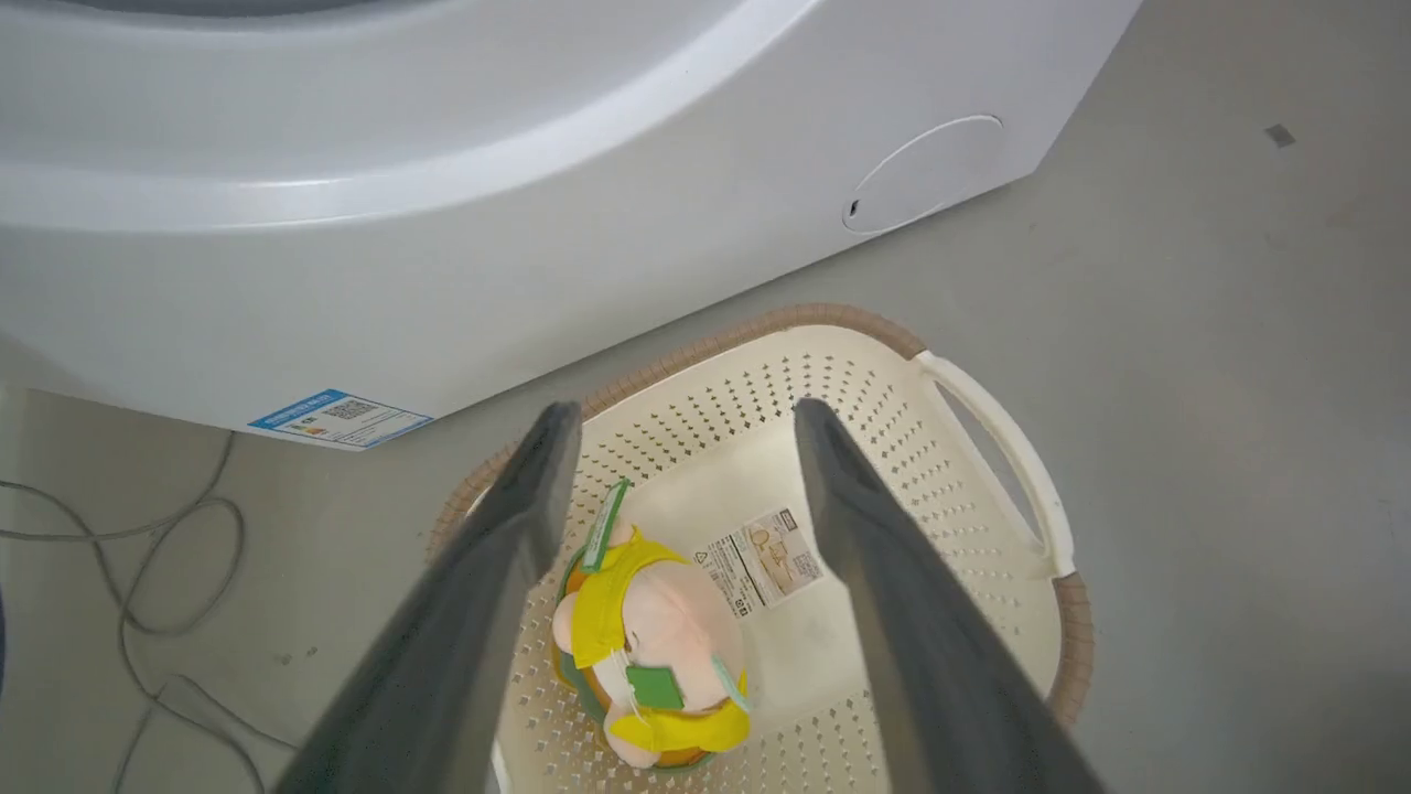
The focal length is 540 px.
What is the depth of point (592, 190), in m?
0.284
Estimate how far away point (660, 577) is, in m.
0.292
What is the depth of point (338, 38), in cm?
19.7
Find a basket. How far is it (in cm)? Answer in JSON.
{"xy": [692, 464], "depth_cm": 41.1}
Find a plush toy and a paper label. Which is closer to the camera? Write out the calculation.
Plush toy: at (648, 641), depth ≈ 28.7 cm
Paper label: at (762, 566), depth ≈ 38.9 cm
Comparison: 28.7 < 38.9
Closer to the camera: plush toy
